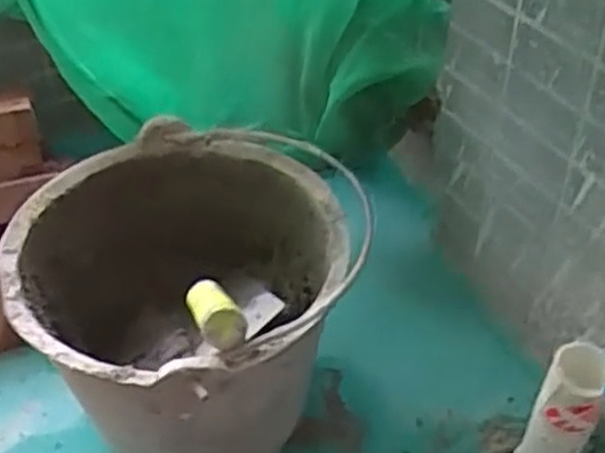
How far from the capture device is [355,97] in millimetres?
900

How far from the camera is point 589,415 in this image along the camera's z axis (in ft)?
2.107

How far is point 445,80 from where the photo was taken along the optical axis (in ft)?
2.720

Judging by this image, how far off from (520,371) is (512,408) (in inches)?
1.86

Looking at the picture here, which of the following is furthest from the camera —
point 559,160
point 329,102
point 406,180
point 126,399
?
point 406,180

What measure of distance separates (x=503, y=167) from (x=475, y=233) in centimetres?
11.3

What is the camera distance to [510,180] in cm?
78.5

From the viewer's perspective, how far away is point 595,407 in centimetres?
63.7

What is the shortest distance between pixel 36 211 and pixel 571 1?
0.521m

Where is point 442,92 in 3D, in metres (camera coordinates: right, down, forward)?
(0.155, -0.149, 0.845)

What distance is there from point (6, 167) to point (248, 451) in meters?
0.462

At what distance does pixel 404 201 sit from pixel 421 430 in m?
0.325

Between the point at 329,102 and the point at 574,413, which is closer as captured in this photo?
the point at 574,413

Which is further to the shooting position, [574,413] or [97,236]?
[97,236]

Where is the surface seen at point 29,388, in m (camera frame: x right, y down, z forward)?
(-0.311, 0.184, 0.880)

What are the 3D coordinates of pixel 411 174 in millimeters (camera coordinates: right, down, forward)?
(145, -70, 1018)

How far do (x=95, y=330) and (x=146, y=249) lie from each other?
99mm

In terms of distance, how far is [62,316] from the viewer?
2.555 feet

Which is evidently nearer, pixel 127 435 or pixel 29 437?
pixel 127 435

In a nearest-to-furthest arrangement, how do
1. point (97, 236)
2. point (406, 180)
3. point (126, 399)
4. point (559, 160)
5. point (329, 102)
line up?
point (126, 399), point (559, 160), point (97, 236), point (329, 102), point (406, 180)

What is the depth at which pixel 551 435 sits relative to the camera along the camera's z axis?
672 millimetres

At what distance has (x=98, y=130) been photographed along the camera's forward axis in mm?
1129

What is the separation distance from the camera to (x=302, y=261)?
0.798 metres
